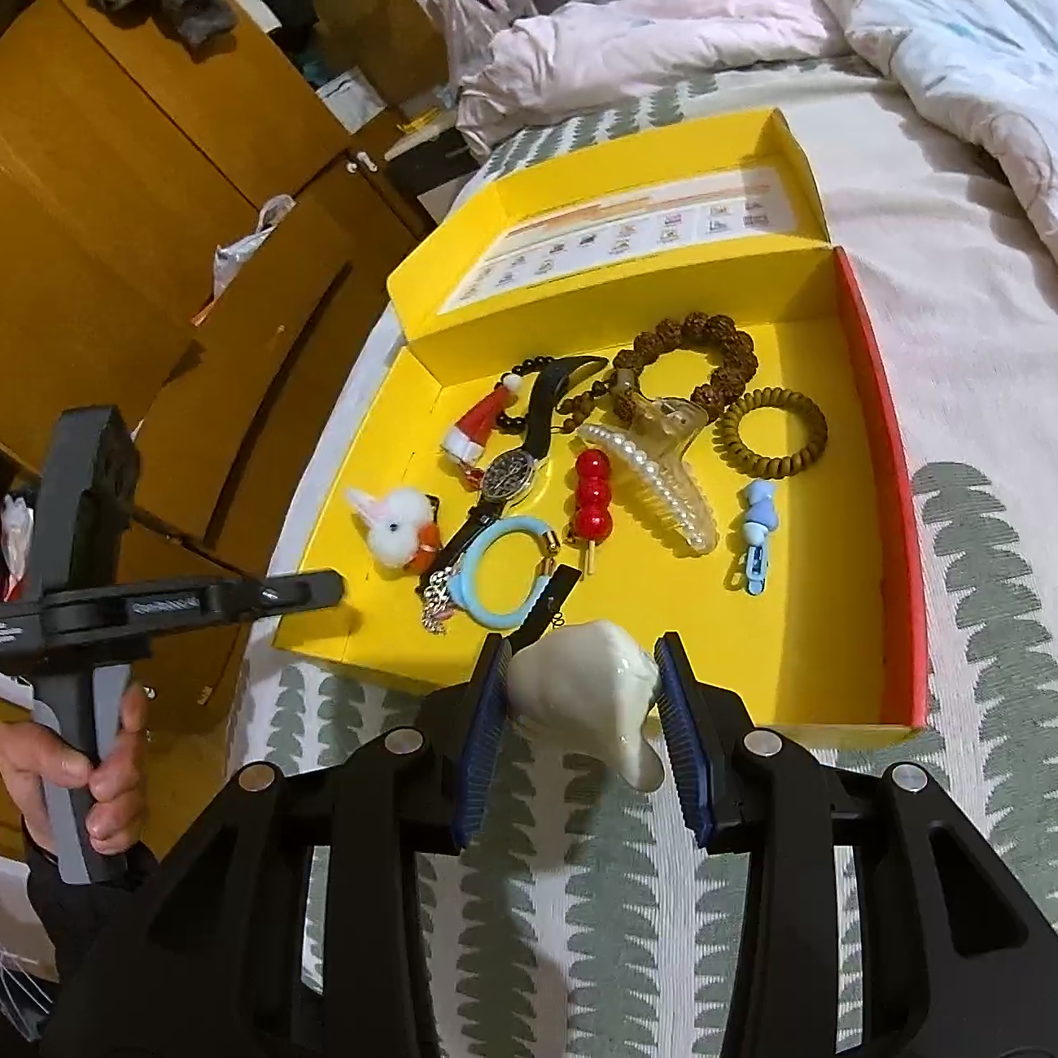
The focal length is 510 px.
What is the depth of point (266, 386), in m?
0.878
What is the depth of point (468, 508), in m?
0.310
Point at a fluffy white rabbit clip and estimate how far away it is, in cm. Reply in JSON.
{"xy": [402, 534], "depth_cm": 28.1}
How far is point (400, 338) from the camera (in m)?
0.472
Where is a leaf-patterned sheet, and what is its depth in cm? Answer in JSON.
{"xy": [583, 931], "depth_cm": 18.0}
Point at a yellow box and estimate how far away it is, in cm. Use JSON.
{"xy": [823, 655], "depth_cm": 18.4}
